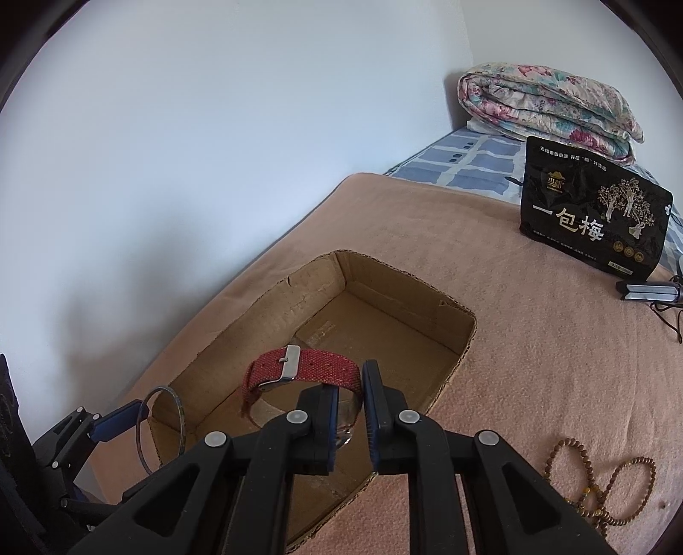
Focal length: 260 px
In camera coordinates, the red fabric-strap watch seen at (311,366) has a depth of 0.104 m.
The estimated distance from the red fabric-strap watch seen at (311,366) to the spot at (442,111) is 1.003 m.
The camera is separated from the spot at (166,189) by 0.269 m.
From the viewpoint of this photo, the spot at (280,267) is 0.376 m away.
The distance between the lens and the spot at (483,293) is 0.266 m.
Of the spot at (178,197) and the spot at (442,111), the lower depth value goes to the spot at (178,197).
